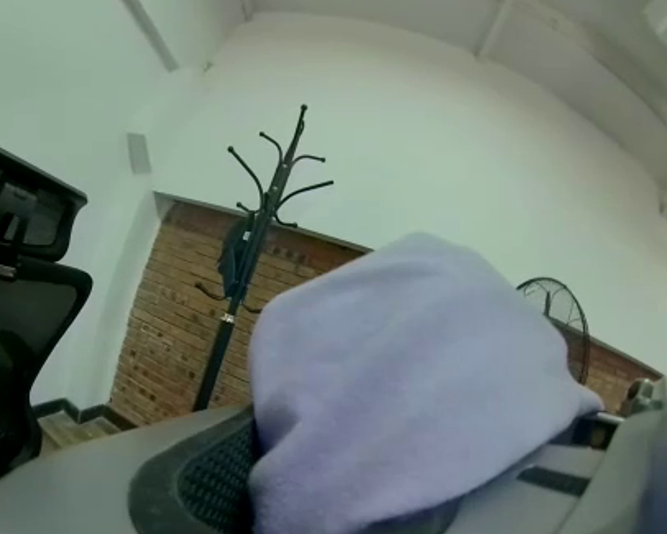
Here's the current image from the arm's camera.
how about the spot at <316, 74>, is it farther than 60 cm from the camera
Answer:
yes
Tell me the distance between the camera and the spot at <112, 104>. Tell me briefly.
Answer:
I'd say 76.3 cm.
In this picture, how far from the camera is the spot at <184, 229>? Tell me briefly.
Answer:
I'd estimate 121.1 cm.
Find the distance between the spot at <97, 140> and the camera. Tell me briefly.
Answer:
I'd say 75.5 cm.
